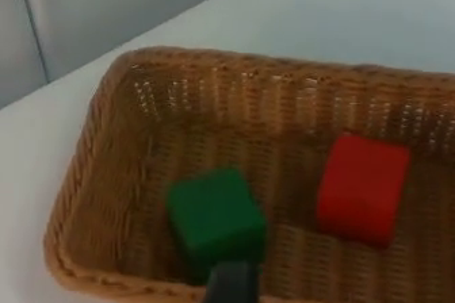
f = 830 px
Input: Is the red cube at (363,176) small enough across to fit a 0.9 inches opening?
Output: No.
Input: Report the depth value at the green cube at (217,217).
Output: 50.4 centimeters.
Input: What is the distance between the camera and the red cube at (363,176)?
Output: 52.0 centimeters.
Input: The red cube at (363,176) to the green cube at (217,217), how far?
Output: 9.5 centimeters.
